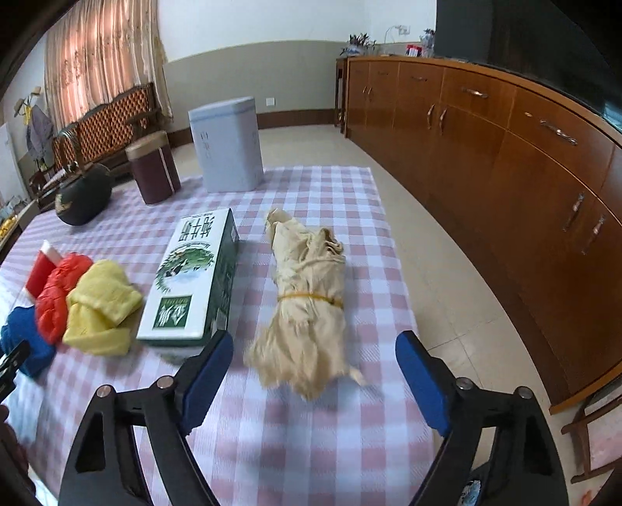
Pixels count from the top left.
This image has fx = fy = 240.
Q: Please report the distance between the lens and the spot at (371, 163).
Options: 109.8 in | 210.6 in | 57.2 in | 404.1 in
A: 57.2 in
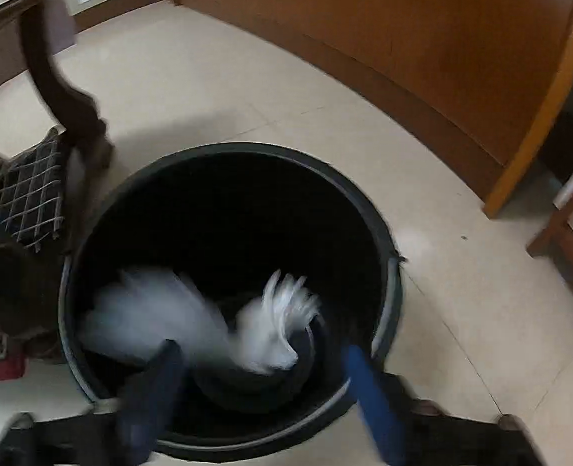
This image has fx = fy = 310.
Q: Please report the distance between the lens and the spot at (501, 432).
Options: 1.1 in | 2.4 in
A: 2.4 in
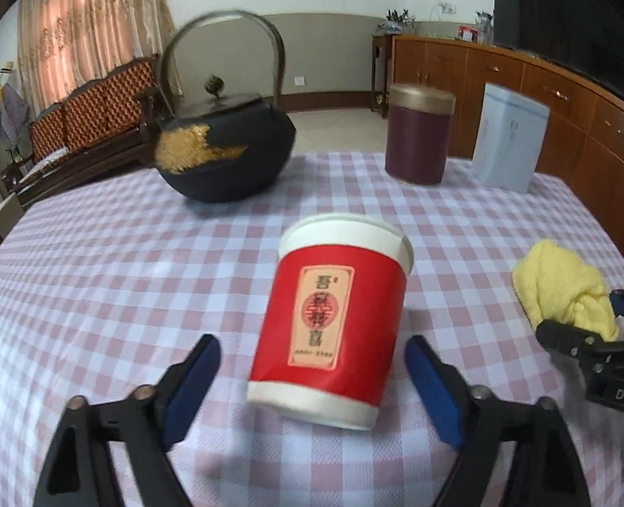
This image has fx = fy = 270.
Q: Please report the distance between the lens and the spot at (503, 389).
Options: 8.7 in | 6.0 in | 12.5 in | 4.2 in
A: 4.2 in
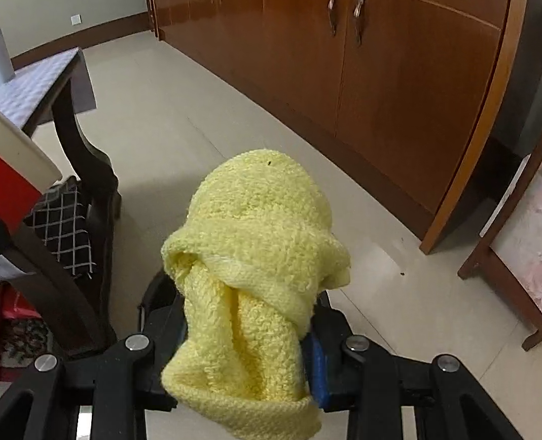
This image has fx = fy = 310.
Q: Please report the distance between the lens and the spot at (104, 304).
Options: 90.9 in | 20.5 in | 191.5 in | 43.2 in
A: 20.5 in
